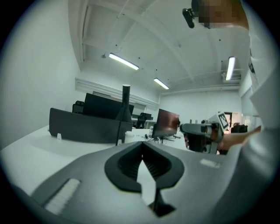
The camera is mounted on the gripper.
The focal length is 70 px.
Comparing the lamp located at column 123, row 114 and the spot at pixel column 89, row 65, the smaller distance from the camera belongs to the lamp located at column 123, row 114.
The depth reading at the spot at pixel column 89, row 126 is 0.5 m.
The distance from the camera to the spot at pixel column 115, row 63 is 2.8 m.
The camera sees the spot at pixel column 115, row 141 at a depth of 0.6 m.
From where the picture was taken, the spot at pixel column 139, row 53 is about 2.2 m away.
